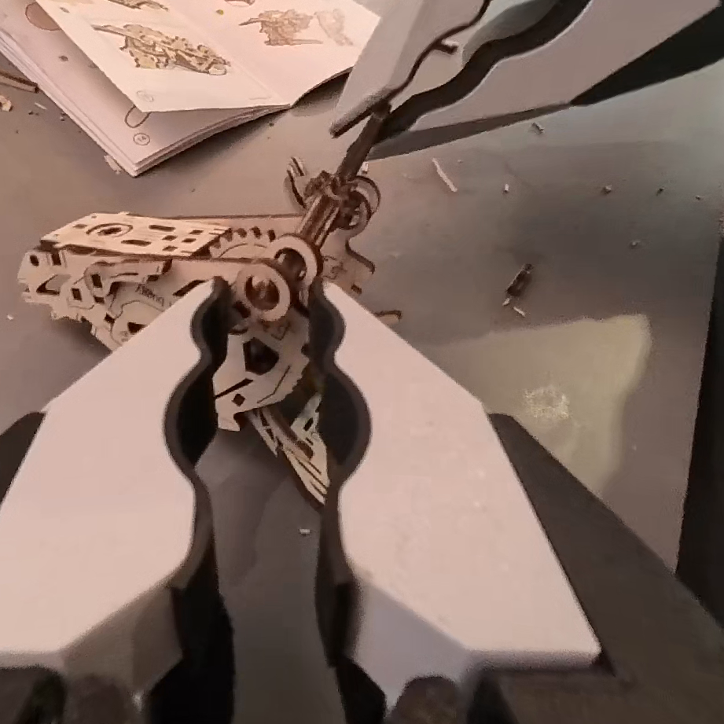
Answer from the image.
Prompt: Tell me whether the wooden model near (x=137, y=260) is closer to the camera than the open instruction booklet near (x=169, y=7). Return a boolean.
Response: true

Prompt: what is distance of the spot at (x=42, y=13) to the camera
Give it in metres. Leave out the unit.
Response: 0.252

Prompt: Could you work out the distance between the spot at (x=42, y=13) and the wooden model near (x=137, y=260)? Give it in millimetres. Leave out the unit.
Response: 177

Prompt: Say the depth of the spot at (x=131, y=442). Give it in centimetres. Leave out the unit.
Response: 8.5

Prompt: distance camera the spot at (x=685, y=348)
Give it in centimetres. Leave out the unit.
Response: 27.6

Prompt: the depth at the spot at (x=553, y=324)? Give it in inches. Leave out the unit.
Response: 10.2

